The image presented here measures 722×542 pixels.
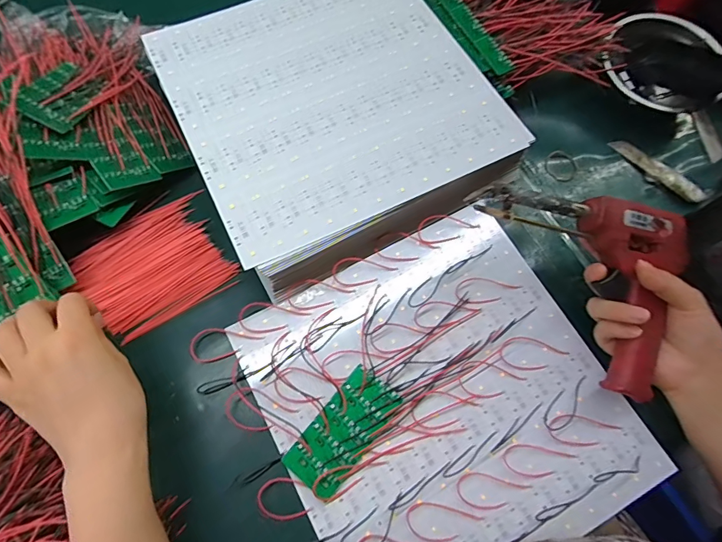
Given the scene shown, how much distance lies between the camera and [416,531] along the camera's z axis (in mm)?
330

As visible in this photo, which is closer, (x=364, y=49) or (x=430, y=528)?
(x=430, y=528)

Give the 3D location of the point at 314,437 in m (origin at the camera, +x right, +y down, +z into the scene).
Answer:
(-0.038, 0.134, 0.347)

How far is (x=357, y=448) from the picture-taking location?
344 millimetres

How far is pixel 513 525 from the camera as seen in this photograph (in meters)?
0.337

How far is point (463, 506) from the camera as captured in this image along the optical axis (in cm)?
33.8

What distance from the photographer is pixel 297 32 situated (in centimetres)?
43.2

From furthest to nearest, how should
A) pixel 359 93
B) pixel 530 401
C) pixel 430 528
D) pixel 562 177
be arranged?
pixel 562 177
pixel 359 93
pixel 530 401
pixel 430 528

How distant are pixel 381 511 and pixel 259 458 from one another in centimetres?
10.5

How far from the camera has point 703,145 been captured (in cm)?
48.4

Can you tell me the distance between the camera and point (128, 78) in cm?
45.1

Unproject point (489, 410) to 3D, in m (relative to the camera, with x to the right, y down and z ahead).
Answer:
(0.109, 0.118, 0.367)

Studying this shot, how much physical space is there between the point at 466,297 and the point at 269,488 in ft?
0.757

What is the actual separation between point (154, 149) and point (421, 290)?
0.293 metres

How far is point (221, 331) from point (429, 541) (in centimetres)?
23.6

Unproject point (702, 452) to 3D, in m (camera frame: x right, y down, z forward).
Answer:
(0.274, 0.146, 0.354)

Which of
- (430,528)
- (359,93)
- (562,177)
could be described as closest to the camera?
(430,528)

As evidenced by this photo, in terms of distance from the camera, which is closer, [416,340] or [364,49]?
[416,340]

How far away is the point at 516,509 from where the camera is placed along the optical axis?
34.1cm

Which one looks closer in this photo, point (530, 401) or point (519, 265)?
point (530, 401)

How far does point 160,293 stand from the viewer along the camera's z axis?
38.5cm

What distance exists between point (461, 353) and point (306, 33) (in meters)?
0.344

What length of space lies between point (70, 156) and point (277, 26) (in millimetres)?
233
